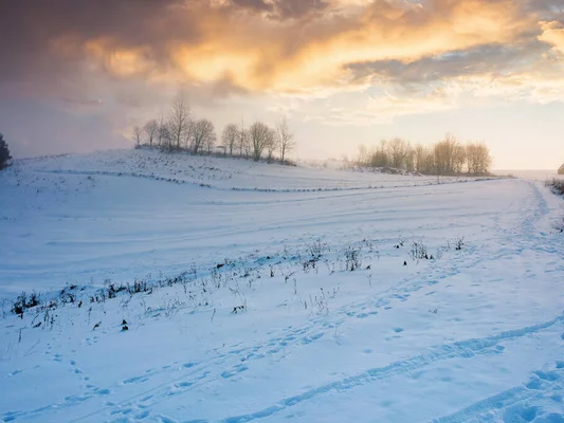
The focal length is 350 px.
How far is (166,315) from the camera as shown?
9399 millimetres

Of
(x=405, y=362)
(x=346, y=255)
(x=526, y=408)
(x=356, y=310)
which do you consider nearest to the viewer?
(x=526, y=408)

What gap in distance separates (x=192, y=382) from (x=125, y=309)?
234 inches

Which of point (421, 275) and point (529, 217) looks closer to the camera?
point (421, 275)

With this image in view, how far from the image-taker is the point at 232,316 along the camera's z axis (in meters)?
8.76

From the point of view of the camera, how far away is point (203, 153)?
260 feet

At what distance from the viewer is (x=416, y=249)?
45.3ft

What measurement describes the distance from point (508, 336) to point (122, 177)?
50.6 m

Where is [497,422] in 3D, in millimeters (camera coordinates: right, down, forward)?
(2649, 2589, 4213)

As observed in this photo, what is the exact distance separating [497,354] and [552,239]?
36.1 feet

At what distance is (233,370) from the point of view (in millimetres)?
6047

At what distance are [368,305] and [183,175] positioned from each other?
5018cm

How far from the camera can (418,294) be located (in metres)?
8.92

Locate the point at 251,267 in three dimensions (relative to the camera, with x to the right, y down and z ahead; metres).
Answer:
(-1.33, 2.42, 15.17)

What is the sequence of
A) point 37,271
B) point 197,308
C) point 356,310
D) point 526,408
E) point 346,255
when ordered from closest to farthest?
point 526,408, point 356,310, point 197,308, point 346,255, point 37,271

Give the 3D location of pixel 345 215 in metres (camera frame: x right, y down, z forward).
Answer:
(4.72, 0.28, 25.69)

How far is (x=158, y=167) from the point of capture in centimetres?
5859

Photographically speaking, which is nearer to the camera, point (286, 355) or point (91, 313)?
point (286, 355)

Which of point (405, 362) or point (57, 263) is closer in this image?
point (405, 362)

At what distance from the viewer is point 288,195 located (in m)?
42.7

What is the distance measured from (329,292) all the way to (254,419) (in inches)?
214

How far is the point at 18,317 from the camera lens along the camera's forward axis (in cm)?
1103

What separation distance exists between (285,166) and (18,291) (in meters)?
63.4
